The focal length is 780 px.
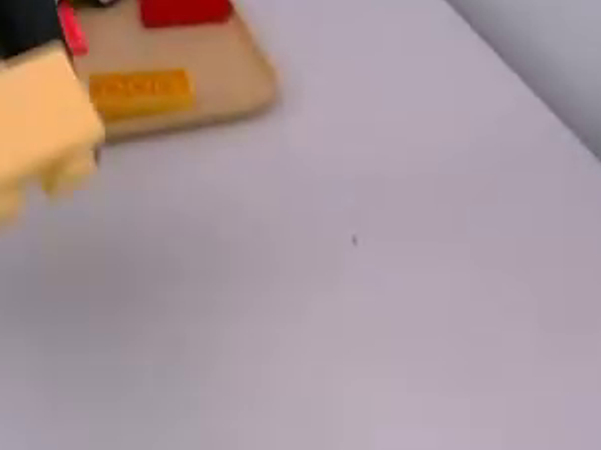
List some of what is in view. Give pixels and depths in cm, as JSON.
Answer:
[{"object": "orange block", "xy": [143, 92], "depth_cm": 47.7}, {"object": "held block", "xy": [4, 131], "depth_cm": 15.0}]

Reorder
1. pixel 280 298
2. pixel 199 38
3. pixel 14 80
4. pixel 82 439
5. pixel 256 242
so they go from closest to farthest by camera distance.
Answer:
1. pixel 14 80
2. pixel 82 439
3. pixel 280 298
4. pixel 256 242
5. pixel 199 38

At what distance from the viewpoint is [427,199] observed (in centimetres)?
46.4

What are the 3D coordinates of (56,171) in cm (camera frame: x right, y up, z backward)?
(-5.0, 1.1, -15.8)

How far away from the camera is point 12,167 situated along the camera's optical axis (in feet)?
0.490

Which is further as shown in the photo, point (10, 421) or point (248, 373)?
point (248, 373)

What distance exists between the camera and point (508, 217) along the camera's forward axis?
45.9 cm

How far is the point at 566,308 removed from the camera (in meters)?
0.411

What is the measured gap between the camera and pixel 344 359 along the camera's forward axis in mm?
376

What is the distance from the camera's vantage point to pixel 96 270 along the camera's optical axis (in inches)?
15.88

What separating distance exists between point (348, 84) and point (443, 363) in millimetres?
236

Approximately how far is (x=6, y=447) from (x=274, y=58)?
33.5 centimetres

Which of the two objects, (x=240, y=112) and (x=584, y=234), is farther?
(x=240, y=112)

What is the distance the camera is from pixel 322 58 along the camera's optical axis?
566 mm

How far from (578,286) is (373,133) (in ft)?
0.529

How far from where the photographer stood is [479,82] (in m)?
0.558

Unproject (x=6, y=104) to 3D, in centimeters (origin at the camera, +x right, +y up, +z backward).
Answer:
(-5.8, 2.4, -15.1)

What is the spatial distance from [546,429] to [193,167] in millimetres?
245
